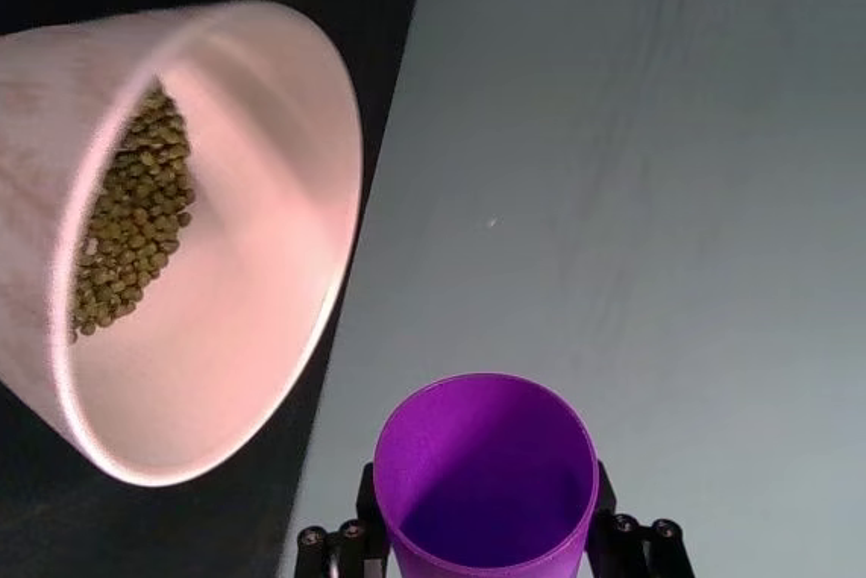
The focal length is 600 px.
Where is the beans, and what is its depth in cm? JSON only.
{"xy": [129, 223], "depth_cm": 20.0}
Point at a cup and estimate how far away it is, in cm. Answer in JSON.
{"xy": [487, 481], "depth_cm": 16.7}
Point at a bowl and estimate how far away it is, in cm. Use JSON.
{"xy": [263, 188], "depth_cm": 22.4}
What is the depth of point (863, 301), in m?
0.621
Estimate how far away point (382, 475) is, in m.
0.148
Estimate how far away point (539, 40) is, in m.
0.678
